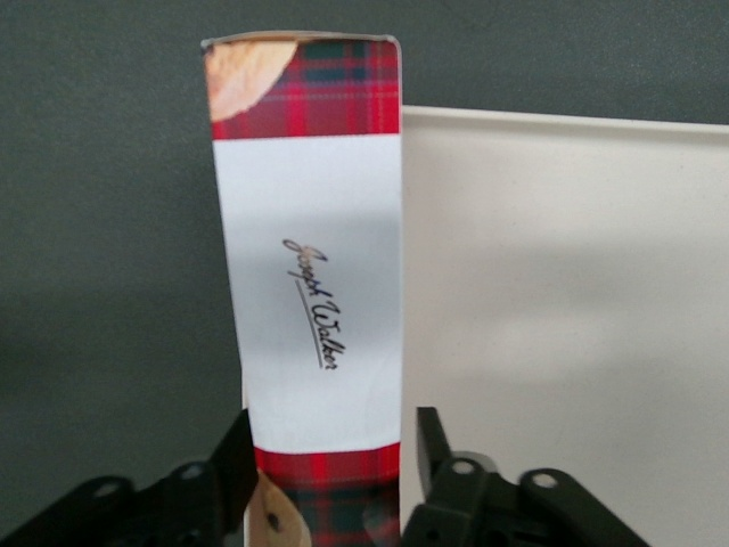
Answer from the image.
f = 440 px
### Can you tell how far the point at [343, 327] is from the camera? Give it in inches. Digits only.
4.9

### What depth does the camera see the point at [551, 266] at? Give it in inches. Digits only.
8.8

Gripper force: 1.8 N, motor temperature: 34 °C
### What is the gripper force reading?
1.8 N

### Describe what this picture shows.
A tartan-patterned box with a handwritten-style name on its side stands upright between two gripper fingers, with a pale tray beside it on a dark surface.

### Measured from the camera, is the point at [215, 149] farther than the point at [21, 214]?
no

### which is deeper the point at [513, 21] or the red cookie box at [312, 286]
point at [513, 21]

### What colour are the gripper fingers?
Black

